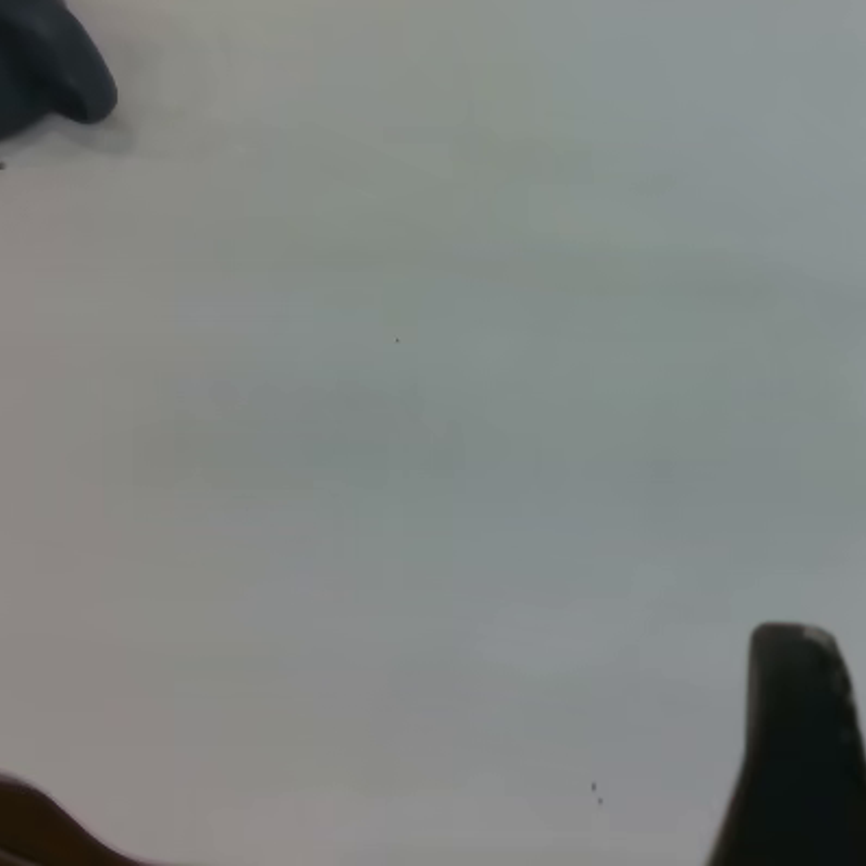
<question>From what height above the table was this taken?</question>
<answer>~0.459 m</answer>
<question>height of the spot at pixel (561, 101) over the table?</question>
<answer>~0.000 m</answer>
